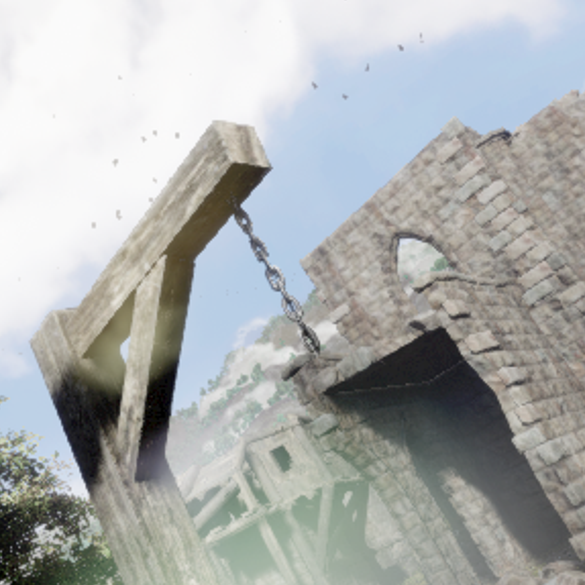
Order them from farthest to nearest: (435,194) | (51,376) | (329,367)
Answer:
(435,194) > (329,367) > (51,376)

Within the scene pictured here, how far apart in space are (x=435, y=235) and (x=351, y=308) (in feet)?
10.6

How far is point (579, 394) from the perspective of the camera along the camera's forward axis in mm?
16995

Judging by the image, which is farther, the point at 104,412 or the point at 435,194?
the point at 435,194

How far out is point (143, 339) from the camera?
260cm

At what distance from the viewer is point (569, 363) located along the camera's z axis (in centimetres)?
1790

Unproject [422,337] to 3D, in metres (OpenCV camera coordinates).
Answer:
(2.71, 1.07, 15.12)

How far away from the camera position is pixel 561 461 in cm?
1336

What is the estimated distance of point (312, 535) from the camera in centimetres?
2535

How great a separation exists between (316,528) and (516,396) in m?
14.8

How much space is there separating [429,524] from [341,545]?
43.6 ft

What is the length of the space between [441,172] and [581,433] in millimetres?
8250

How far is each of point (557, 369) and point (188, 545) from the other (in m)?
15.8

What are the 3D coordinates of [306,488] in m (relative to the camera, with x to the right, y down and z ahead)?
(0.51, 7.49, 24.66)

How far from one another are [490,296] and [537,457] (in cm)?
480

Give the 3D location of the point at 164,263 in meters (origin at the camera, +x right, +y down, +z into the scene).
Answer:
(-0.50, -0.11, 2.52)

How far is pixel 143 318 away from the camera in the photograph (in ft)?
8.55

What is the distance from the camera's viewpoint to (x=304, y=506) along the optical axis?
25821 mm

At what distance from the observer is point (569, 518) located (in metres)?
12.6

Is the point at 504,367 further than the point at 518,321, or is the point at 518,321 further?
the point at 518,321

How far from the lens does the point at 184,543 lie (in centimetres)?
265

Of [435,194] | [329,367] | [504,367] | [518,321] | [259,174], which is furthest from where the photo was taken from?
[435,194]
